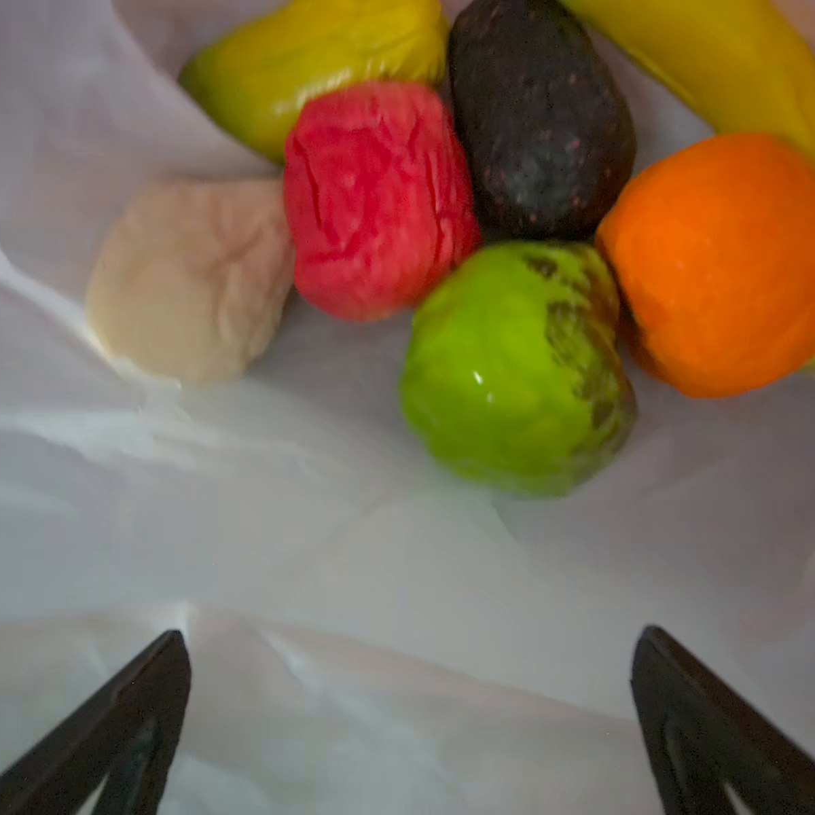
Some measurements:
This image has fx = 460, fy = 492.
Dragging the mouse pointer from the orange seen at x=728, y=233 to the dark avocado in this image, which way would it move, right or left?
left
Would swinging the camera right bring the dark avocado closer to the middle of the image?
yes
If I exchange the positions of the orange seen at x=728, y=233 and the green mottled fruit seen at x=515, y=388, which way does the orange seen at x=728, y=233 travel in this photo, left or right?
left
